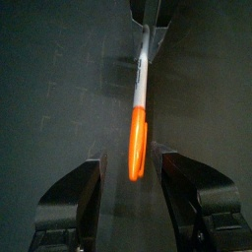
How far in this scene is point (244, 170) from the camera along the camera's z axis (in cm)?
17.2

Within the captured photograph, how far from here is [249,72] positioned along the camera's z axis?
0.20 metres

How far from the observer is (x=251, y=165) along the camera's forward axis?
0.571 ft

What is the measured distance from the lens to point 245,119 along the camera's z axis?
7.25 inches

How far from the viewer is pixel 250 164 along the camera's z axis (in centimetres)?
17.4
